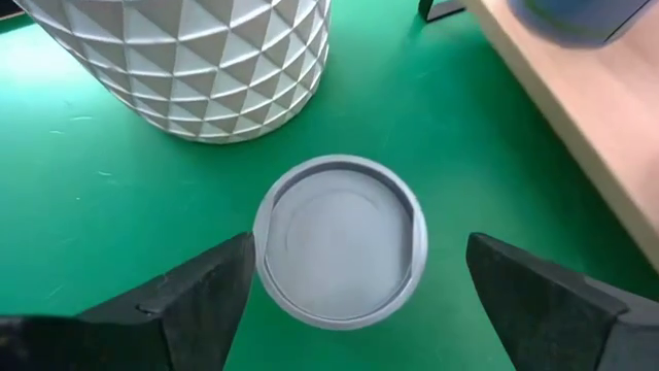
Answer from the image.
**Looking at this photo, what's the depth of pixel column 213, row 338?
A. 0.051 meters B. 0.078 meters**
B

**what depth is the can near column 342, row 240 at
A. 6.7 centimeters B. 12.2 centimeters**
B

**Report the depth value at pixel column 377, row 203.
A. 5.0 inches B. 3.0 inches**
A

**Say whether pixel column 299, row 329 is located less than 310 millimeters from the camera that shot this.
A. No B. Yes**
B

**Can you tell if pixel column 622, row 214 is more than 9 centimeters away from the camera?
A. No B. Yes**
B

